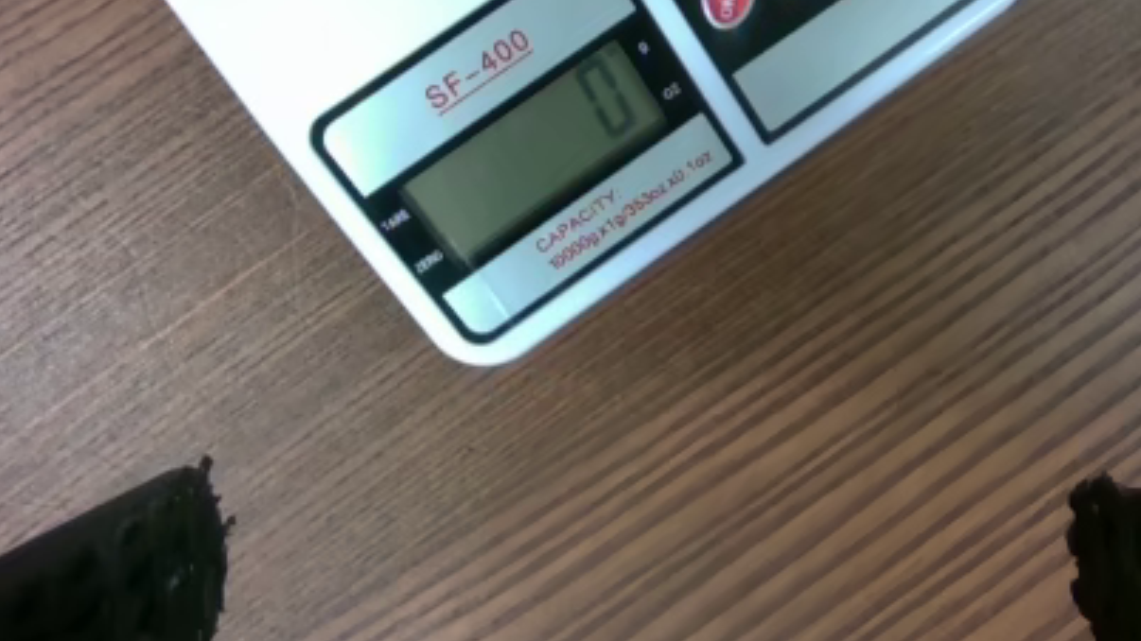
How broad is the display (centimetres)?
1.9 cm.
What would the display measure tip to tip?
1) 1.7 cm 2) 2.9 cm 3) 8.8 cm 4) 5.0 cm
4) 5.0 cm
